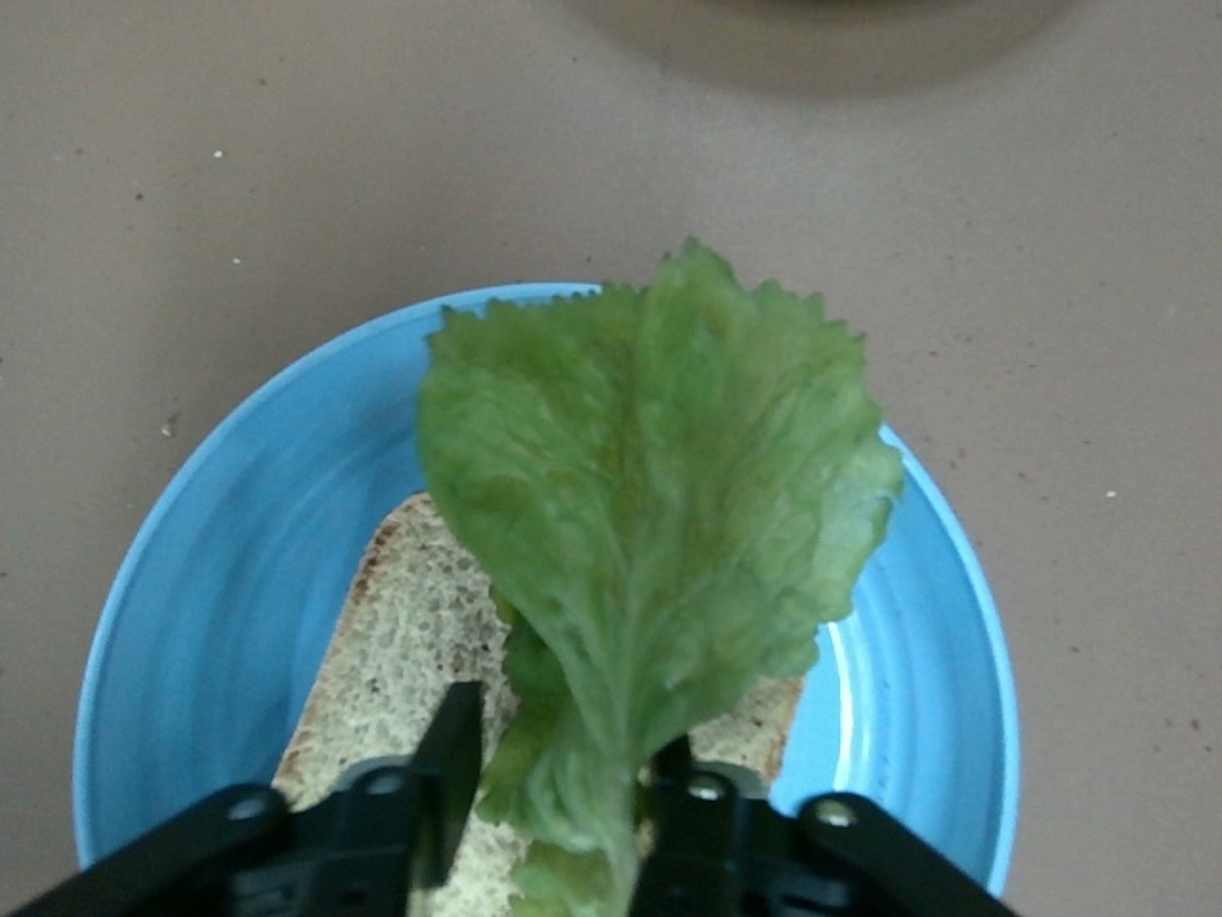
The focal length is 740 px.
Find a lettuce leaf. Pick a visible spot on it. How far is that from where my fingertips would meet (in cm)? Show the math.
Where the fingertips would meet: pixel (567, 730), depth: about 16.4 cm
Lettuce leaf: pixel (659, 463), depth: about 12.0 cm
Forward = object depth - fingertip depth = 12.0 - 16.4 = -4.4 cm
Right of the fingertips: about 1.8 cm
Down from the fingertips: about -5.9 cm
Distance = sqrt(forward^2 + right^2 + down^2) = sqrt((-4.4)^2 + 1.8^2 + (-5.9)^2) = 7.6 cm
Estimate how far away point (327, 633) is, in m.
0.18
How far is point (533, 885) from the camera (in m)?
0.14
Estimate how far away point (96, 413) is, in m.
0.18
